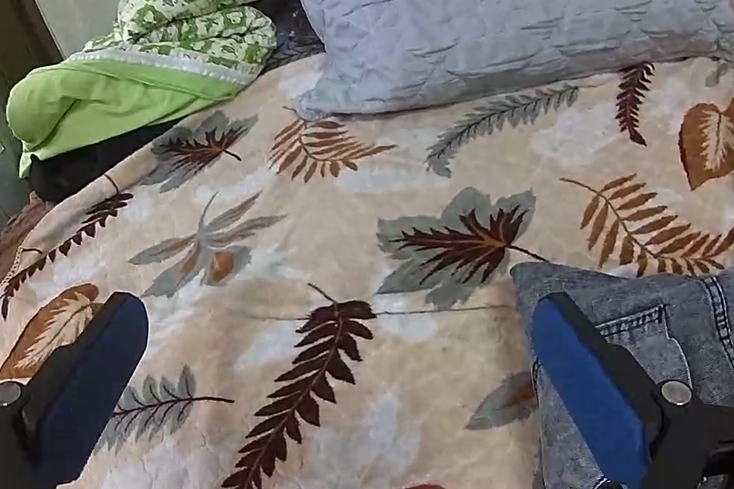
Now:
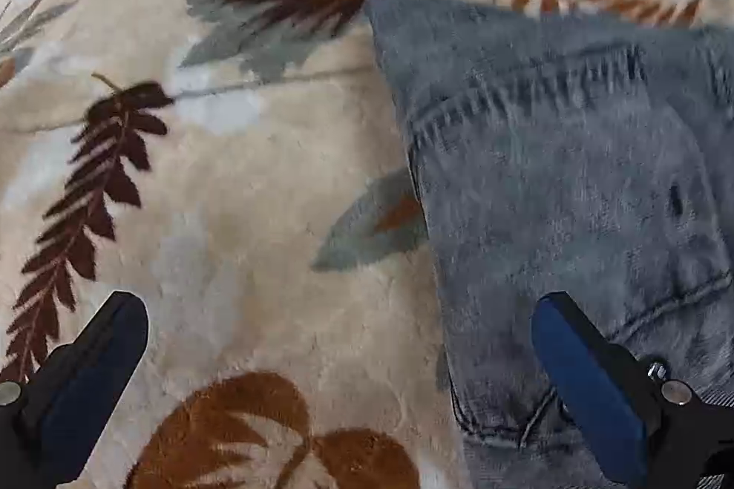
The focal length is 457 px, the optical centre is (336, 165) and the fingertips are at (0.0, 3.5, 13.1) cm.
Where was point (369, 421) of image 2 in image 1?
out of view
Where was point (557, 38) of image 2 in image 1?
[620, 300]
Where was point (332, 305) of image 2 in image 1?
[476, 448]
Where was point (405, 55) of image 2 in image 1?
[535, 311]
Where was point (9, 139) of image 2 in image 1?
[243, 321]
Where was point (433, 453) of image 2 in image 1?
out of view
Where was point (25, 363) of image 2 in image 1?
[253, 473]
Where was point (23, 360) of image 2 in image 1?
[251, 471]
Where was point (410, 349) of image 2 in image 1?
[519, 474]
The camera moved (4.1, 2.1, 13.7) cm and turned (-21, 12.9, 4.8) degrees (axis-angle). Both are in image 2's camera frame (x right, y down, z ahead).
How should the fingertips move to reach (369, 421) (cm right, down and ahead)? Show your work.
Match in image 1: out of view, so can't triangulate
Depth ≈ 14.9 cm
Right of the camera ≈ 1.2 cm
Down from the camera ≈ 9.4 cm
From the fingertips = (right, down, depth) − fingertips = (1.2, 9.4, 14.9) − (0.0, 3.5, 13.1) = (1.2, 5.9, 1.8) cm
Would the fingertips close on that exact spot? no
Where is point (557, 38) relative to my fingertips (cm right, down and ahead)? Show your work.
Match in image 1: (620, 300)
Lens distortion: too large to triangulate
Depth ≈ 13.9 cm
Right of the camera ≈ 7.6 cm
Down from the camera ≈ -4.3 cm
From the fingertips = (right, down, depth) − fingertips = (7.6, -4.3, 13.9) − (0.0, 3.5, 13.1) = (7.6, -7.8, 0.8) cm
Would the fingertips close on that exact spot? no
